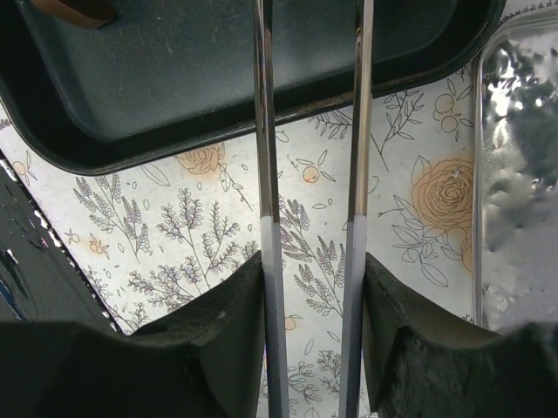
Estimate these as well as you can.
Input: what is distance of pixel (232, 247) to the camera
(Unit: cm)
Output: 23.2 cm.
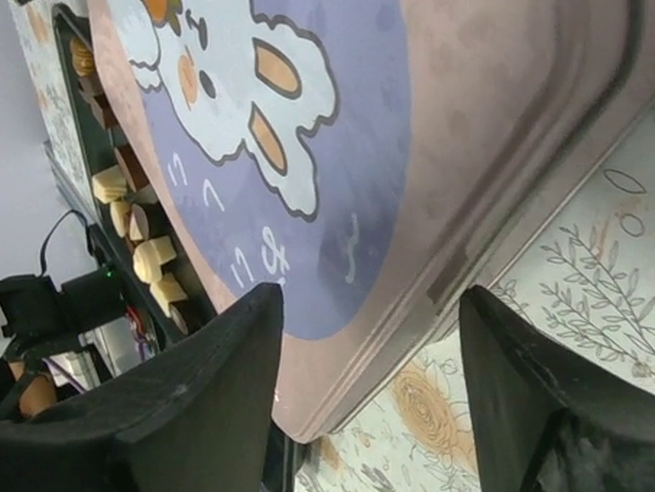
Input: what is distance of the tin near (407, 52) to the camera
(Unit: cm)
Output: 10.6 cm.
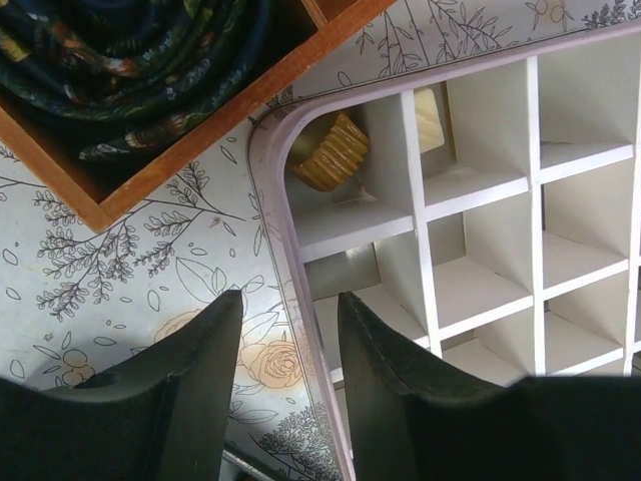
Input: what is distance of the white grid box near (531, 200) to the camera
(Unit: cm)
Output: 15.7 cm.
